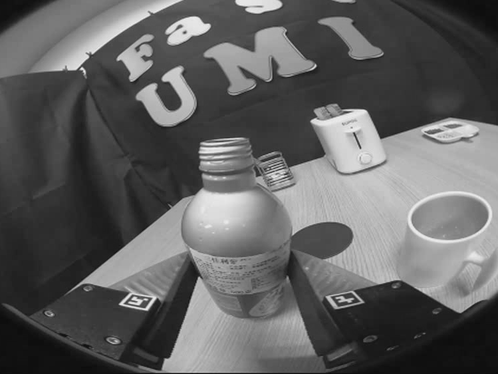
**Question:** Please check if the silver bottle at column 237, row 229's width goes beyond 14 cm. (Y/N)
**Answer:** N.

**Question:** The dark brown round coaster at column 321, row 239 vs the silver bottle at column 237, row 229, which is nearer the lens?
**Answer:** The silver bottle.

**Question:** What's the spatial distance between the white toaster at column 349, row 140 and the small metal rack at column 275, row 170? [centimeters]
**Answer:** 19.4 cm.

